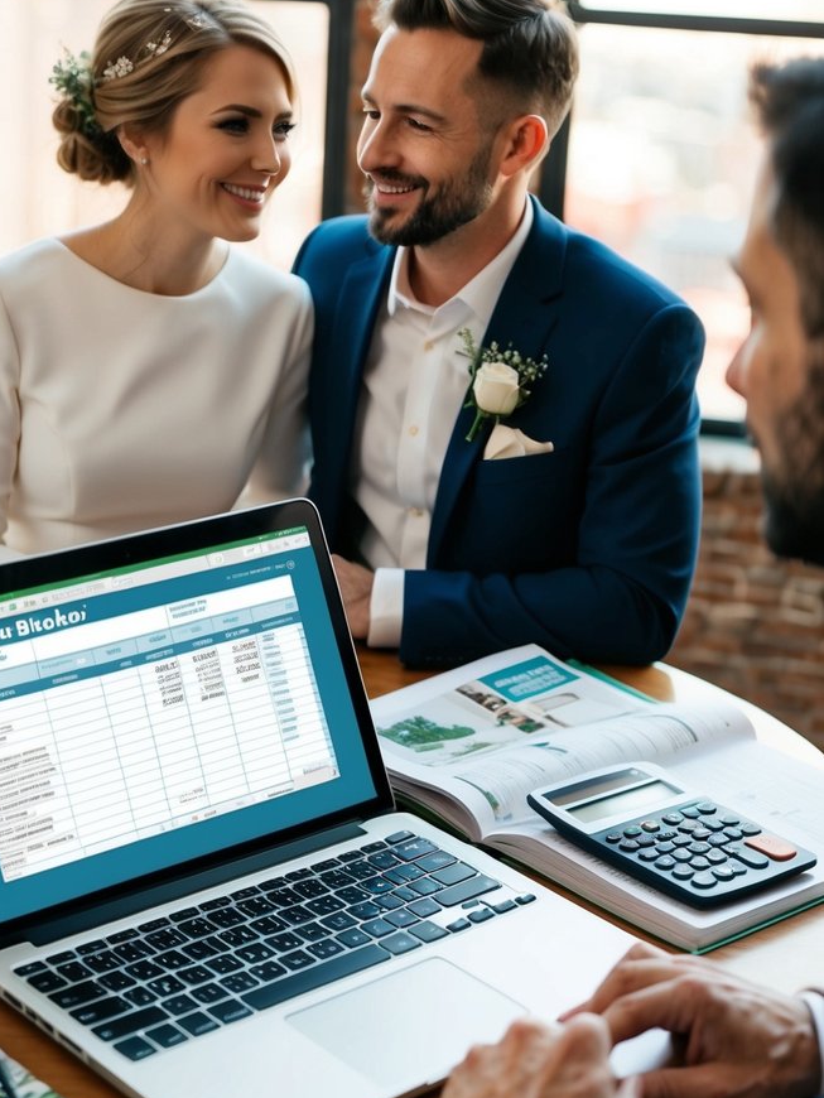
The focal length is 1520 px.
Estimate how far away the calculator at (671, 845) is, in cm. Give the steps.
Edge pixels: (528, 796), (815, 865)
Real span ≈ 28.0 cm
Span in pixels = √((815 − 528)² + (865 − 796)²) = 295 px
Depth = focal length × real span / span in pixels = 1520 × 28.0 / 295 = 144.3 cm
